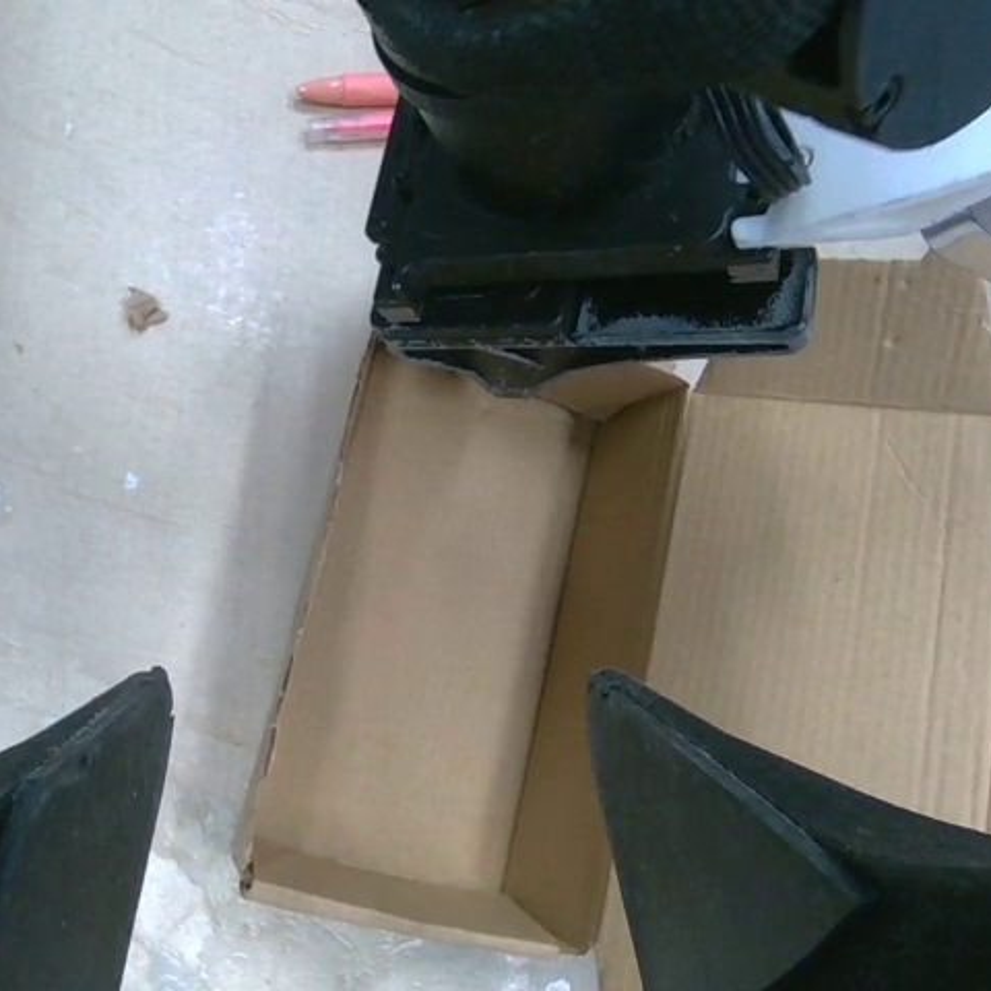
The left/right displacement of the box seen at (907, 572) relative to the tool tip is 15.0 cm to the right.
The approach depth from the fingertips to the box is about 7.9 cm.
